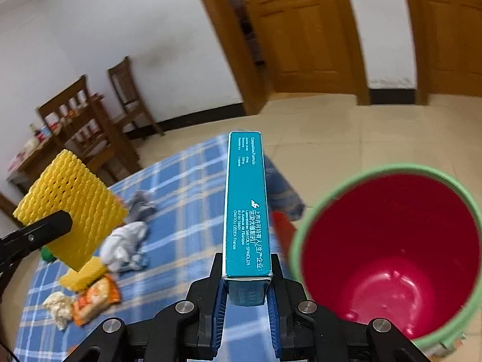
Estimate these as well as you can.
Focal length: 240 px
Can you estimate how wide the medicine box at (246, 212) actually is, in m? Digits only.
0.019

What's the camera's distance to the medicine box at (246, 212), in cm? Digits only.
10.5

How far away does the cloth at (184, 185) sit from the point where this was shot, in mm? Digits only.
398

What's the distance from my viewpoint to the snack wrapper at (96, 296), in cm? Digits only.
24.9

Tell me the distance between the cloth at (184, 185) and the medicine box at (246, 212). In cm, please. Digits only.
31.4

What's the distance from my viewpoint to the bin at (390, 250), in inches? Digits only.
15.8

